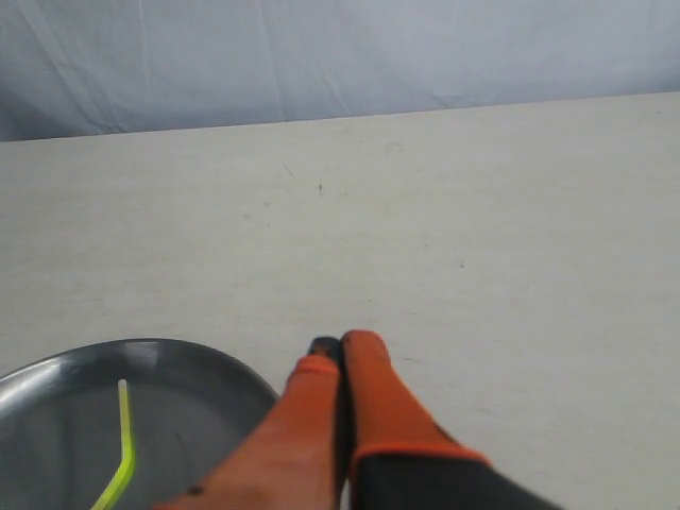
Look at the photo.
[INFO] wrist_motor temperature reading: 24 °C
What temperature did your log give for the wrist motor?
The log gave a wrist motor temperature of 24 °C.
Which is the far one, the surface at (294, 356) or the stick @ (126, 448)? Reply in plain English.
The surface at (294, 356) is the farther one.
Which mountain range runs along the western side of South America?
The Andes run along the western side of South America.
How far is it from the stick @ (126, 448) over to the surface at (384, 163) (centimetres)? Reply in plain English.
Straight line: 35.4 centimeters.
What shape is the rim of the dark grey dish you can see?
Round, with a curved edge
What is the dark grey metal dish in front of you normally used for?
It is normally used for holding or serving food.
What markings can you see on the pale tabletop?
The tabletop has a few small dark specks scattered on it.
